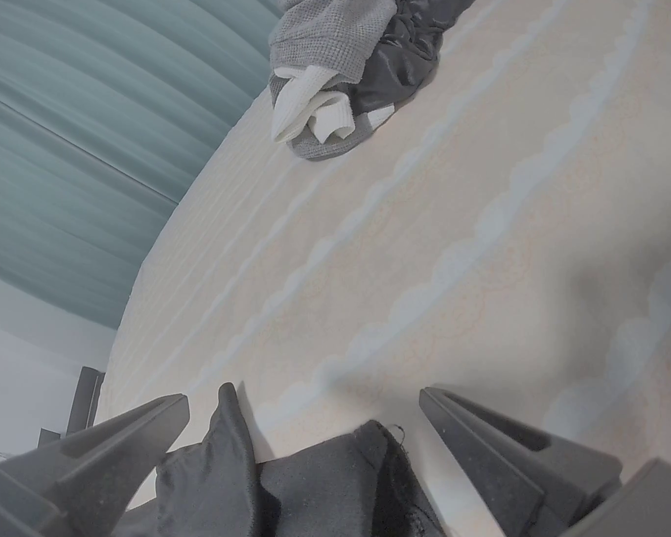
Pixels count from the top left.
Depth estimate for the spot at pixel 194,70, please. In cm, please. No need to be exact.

94 centimetres

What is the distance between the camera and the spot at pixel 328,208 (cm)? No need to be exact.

20 centimetres

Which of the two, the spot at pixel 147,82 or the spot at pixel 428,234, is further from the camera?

the spot at pixel 147,82

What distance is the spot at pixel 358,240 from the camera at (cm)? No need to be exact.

16 centimetres

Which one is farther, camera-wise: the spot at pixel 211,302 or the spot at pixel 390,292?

the spot at pixel 211,302

